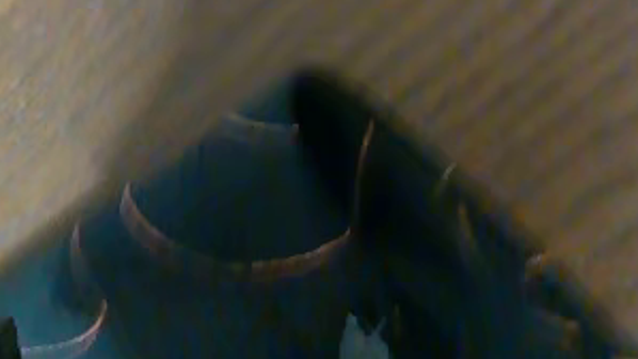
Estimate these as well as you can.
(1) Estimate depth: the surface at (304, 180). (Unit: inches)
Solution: The surface at (304, 180) sits about 4.1 inches away.
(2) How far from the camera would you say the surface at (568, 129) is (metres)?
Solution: The camera is 0.097 metres from the surface at (568, 129).
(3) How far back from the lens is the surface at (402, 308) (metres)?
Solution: Looks like 0.103 metres.
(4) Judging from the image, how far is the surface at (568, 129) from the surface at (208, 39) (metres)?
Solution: Somewhere around 0.052 metres.
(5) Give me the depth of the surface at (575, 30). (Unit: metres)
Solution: The depth is 0.095 metres.
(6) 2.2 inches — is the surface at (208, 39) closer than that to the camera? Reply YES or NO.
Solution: NO
